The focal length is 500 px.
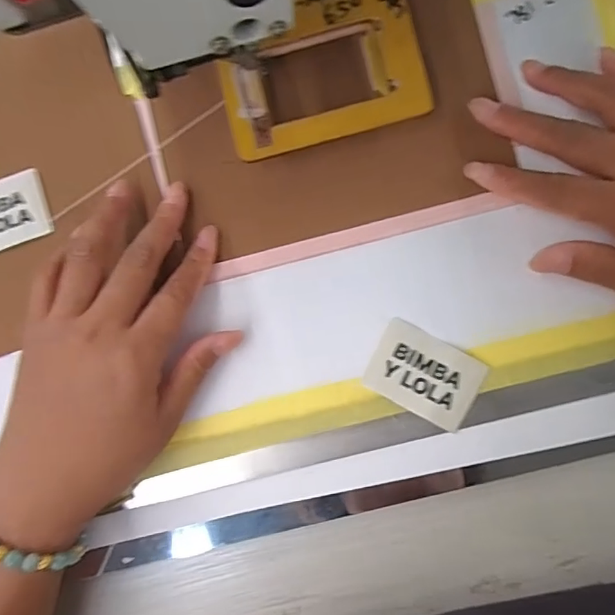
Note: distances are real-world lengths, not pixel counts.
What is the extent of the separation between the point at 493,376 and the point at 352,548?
0.125 meters

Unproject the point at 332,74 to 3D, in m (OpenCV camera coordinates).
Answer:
(0.014, -0.132, 0.285)

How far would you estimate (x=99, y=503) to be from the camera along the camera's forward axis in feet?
0.801

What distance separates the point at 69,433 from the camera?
231 mm

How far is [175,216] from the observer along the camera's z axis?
0.897 feet

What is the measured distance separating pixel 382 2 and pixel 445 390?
208 millimetres

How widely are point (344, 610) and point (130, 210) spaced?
0.256m

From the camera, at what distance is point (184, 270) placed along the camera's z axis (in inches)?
10.49

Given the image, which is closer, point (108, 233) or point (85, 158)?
point (108, 233)

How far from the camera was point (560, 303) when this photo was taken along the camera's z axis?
27.1 cm

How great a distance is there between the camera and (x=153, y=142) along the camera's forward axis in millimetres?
294

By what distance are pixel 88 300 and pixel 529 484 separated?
0.856 feet

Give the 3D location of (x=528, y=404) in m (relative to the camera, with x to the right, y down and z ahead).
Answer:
(0.118, 0.052, 0.261)

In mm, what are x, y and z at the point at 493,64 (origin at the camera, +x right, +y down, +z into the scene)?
(104, -136, 278)

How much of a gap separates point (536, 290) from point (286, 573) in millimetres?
216

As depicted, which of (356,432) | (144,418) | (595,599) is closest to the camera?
(595,599)

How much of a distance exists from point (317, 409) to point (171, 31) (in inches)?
7.49

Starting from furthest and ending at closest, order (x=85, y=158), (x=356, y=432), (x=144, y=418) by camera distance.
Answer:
(x=85, y=158)
(x=356, y=432)
(x=144, y=418)

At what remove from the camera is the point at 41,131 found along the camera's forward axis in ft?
1.330

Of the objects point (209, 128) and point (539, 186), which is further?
point (209, 128)

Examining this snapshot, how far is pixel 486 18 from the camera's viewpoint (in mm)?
282

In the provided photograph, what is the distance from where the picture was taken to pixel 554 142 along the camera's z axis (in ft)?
0.822
